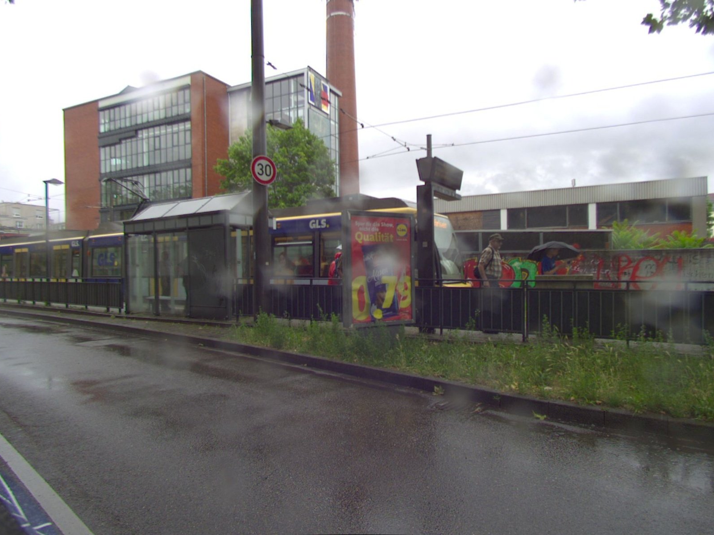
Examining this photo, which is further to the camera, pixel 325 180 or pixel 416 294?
pixel 325 180

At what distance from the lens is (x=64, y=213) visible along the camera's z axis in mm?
46124

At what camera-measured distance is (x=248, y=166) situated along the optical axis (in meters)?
8.99

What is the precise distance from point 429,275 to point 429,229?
2.62ft

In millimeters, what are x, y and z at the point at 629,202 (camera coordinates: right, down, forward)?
(12573, -2914, 20464)

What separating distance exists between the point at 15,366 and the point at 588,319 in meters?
9.05

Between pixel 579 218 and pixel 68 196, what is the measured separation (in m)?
47.6

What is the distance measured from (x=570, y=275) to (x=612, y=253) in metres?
10.4

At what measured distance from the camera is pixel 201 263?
35.8 ft

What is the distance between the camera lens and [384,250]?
742 cm

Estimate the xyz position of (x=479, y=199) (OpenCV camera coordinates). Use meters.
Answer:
(6.42, -3.49, 23.33)

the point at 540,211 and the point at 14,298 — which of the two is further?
the point at 540,211

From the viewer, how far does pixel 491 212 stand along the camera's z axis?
2318 cm

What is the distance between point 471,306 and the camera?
760 centimetres

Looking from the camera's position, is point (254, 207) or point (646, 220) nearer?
point (254, 207)

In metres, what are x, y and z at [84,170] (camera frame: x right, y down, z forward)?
(-27.43, -9.45, 44.84)

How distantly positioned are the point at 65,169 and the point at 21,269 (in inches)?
1127

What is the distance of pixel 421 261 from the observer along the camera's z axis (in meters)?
8.05

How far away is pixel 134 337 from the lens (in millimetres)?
10697

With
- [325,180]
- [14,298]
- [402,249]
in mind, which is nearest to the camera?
[402,249]

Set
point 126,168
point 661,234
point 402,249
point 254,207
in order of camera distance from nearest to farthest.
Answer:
point 402,249 < point 254,207 < point 661,234 < point 126,168

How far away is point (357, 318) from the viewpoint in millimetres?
7132

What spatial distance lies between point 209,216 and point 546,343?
792 centimetres
